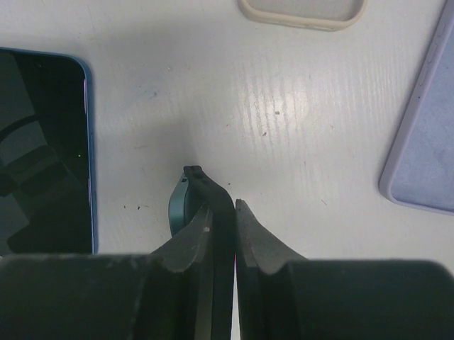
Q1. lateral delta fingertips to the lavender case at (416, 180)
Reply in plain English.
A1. For the fingers to line up with the lavender case at (416, 180), the hand should shift 139 mm right.

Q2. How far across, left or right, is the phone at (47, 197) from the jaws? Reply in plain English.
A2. The lateral offset of the phone at (47, 197) from the gripper fingertips is 122 mm left.

